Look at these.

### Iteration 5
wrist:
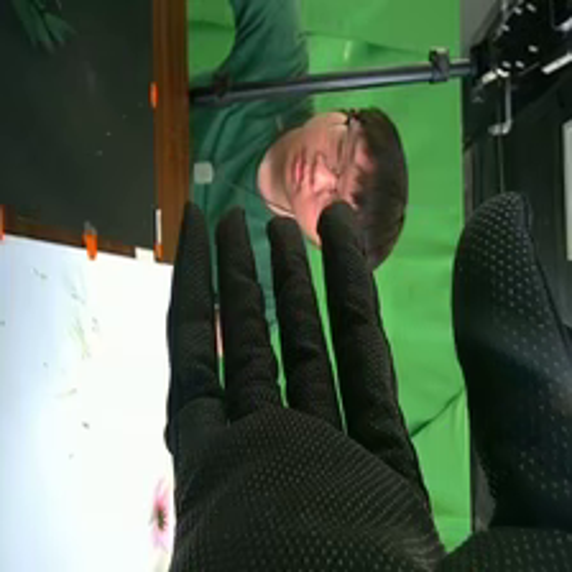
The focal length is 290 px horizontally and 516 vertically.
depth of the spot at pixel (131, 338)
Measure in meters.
0.309 meters
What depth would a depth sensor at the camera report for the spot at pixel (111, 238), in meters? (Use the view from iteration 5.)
0.279 meters

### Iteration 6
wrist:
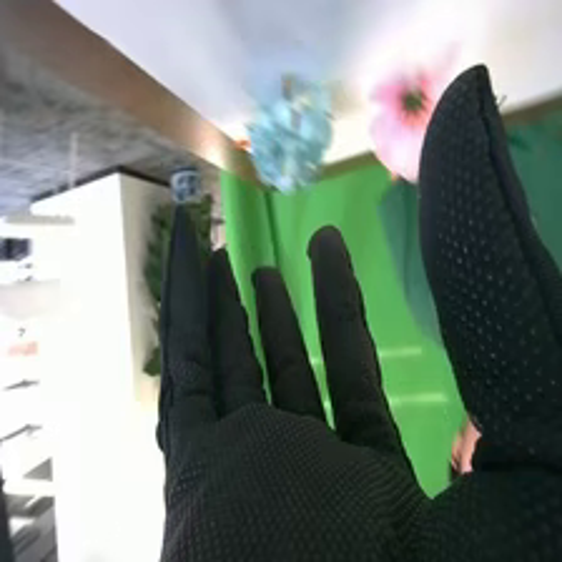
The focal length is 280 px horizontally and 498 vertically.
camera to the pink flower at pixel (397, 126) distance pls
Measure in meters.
0.171 meters
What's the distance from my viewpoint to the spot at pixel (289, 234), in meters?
1.276 meters
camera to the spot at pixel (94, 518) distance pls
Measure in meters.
2.711 meters
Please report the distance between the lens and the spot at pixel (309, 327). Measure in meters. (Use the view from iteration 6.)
1.253 meters
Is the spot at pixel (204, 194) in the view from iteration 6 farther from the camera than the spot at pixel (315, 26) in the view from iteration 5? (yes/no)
Yes
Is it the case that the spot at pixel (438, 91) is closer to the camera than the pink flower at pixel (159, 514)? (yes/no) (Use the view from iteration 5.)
No
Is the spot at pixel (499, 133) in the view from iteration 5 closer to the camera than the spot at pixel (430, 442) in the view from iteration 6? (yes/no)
No
